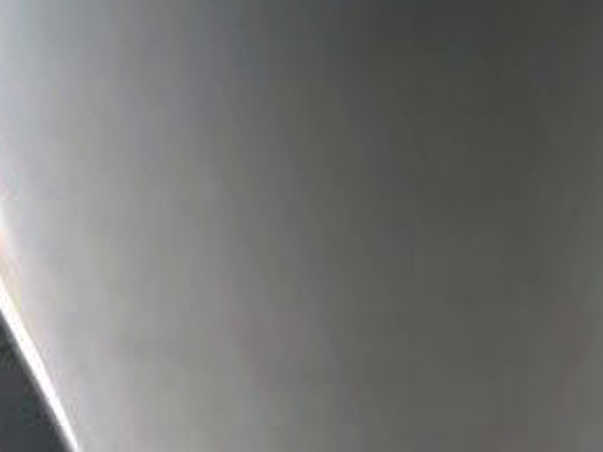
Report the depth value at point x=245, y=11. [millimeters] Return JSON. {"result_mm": 40}
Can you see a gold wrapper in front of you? No, there's no gold wrapper in view.
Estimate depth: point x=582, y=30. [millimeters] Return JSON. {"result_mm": 39}
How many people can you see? None
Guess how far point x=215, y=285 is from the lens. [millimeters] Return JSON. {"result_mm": 47}
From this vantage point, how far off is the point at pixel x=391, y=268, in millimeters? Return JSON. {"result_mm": 44}
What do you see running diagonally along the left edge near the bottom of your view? A bright white strip
